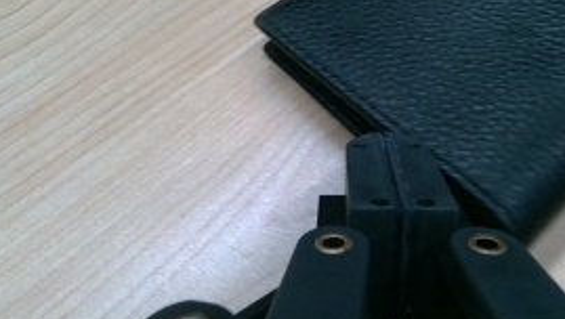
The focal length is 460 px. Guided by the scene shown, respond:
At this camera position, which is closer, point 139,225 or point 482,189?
point 482,189

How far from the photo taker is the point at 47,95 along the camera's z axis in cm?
15.0

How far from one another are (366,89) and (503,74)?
0.035 metres

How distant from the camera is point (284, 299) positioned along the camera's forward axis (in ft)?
0.198

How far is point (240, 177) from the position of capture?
0.124 metres

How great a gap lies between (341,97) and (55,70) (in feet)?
0.311

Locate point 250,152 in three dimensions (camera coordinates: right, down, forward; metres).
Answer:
(-0.008, -0.002, 0.127)

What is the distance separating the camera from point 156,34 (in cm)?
15.5

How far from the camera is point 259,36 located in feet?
0.481

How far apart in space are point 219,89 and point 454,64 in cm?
6.9

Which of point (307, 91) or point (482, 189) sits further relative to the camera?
point (307, 91)

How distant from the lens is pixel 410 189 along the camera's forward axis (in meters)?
0.077

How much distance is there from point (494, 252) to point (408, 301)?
0.058 feet

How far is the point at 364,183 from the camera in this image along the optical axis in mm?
80

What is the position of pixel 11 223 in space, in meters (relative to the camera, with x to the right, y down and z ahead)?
(-0.071, 0.017, 0.130)

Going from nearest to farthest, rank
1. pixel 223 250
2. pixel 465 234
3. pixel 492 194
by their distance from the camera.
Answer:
pixel 465 234, pixel 492 194, pixel 223 250

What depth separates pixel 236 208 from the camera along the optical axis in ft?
0.394

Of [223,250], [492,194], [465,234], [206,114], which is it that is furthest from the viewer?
[206,114]

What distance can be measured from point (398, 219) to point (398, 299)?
0.014m

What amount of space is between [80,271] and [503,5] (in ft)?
0.432

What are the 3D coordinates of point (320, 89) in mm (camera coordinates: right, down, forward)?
(11, -20, 128)

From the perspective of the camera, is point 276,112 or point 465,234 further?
point 276,112

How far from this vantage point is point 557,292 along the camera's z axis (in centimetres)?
5.6
